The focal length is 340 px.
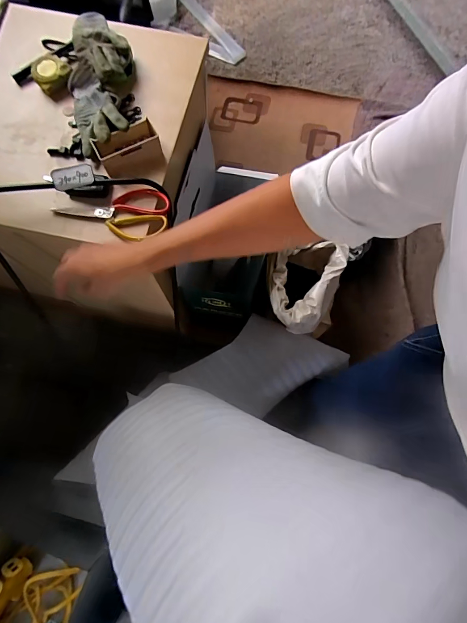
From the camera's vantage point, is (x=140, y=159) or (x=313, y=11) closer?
(x=140, y=159)

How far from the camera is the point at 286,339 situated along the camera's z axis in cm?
111.9

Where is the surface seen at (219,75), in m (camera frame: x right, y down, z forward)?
(-0.070, -1.168, 1.660)

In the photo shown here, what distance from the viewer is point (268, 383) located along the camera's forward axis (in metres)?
1.075

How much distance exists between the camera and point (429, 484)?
0.426m

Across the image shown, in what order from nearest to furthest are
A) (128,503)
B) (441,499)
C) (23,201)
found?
(441,499)
(128,503)
(23,201)

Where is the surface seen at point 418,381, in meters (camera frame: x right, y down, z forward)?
(0.241, 0.092, 0.440)

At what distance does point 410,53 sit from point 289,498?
2109 mm

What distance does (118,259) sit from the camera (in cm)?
36.2

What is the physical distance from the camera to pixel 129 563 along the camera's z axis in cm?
39.4

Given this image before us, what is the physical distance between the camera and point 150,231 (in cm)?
56.2

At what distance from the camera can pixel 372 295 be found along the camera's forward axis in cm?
130.8

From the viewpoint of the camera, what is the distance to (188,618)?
290 millimetres

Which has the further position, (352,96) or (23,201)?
(352,96)

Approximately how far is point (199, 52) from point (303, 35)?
145.1 cm

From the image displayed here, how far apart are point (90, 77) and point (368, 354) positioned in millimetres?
1167

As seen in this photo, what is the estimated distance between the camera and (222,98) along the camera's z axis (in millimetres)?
1594

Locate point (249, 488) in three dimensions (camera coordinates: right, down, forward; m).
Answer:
(0.019, 0.215, 0.412)

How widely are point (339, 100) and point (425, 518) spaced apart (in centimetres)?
173.4

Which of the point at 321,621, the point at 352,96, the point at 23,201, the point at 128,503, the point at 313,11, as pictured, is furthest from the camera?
the point at 313,11

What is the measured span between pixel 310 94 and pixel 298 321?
124.8 centimetres

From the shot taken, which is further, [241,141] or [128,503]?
[241,141]

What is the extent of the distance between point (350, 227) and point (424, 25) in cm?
204.8
